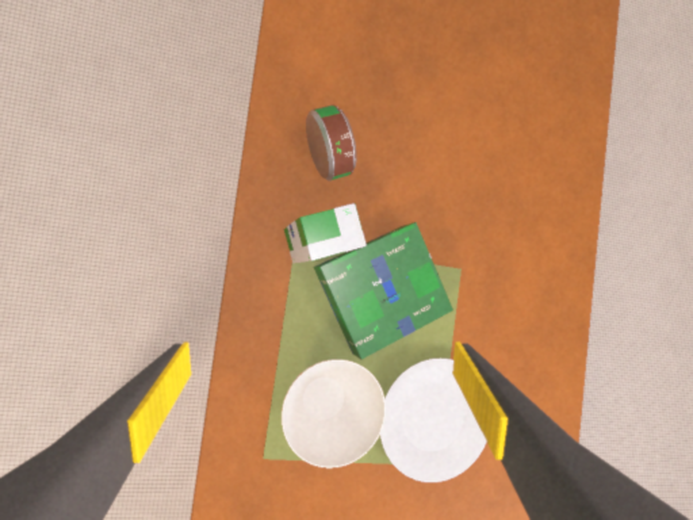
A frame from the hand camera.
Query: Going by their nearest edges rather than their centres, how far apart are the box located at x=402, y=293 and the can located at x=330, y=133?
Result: 0.086 m
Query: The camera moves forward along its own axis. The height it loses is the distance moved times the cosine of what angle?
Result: 15 deg
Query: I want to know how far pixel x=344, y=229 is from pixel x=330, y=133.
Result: 0.122 m
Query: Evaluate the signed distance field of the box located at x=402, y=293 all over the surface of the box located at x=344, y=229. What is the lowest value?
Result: 0.006 m
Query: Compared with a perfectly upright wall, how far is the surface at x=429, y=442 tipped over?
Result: 90 deg
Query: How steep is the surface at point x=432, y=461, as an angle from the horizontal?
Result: 22 deg
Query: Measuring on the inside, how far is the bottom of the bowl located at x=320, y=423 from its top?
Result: 0.063 m
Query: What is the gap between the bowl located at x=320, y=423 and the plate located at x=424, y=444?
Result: 0.029 m
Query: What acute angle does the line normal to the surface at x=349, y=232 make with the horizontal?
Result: 90 deg
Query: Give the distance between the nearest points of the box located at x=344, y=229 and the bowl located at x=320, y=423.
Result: 0.116 m
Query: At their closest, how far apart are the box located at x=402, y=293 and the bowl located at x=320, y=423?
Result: 0.010 m
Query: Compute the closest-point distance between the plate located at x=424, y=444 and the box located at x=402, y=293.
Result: 0.048 m
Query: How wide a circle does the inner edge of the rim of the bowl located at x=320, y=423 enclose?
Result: 0.119 m
